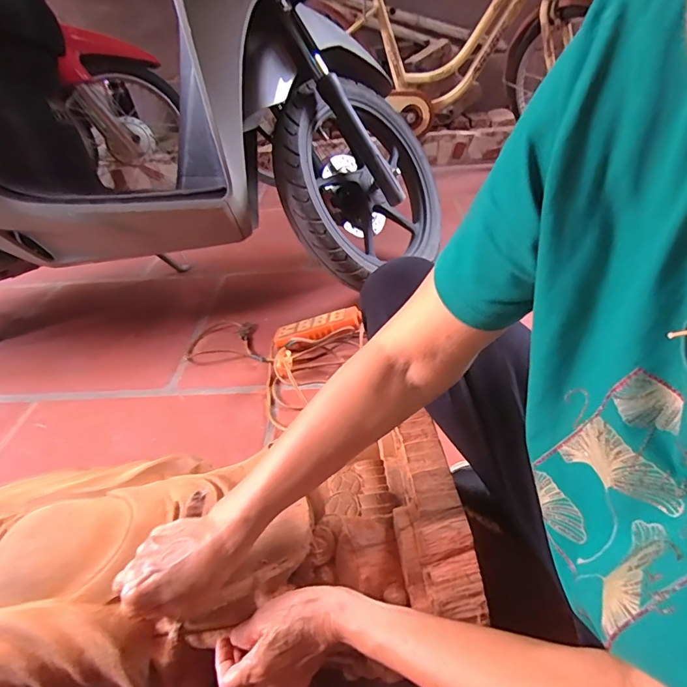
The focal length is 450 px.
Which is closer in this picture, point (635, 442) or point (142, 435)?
point (635, 442)

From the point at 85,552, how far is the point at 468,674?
39.6 cm

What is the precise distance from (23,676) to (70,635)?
0.184 feet

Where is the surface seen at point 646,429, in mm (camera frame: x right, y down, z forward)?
(162, 46, 239)

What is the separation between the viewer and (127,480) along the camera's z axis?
556 millimetres

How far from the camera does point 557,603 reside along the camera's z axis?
53.4cm

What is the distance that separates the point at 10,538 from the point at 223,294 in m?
0.831

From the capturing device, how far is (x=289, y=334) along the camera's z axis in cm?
97.8

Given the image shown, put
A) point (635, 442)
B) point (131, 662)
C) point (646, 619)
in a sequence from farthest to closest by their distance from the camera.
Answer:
1. point (131, 662)
2. point (635, 442)
3. point (646, 619)

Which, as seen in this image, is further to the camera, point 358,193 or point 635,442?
point 358,193

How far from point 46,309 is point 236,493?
3.738ft

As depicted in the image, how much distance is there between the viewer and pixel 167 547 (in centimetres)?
39.0

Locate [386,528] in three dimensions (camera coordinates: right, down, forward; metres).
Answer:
(0.043, 0.182, 0.441)

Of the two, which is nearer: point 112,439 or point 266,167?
point 112,439

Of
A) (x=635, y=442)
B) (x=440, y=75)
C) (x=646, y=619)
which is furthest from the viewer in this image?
(x=440, y=75)

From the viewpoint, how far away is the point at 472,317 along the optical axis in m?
0.296

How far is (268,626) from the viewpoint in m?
0.378

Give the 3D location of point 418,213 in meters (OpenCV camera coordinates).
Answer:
(0.207, -0.357, 1.232)

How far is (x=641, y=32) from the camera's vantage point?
0.183 m

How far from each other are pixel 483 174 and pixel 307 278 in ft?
3.237

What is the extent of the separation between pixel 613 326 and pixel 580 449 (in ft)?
0.322

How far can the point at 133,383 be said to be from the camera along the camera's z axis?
3.215 feet

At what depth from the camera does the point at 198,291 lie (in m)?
1.282
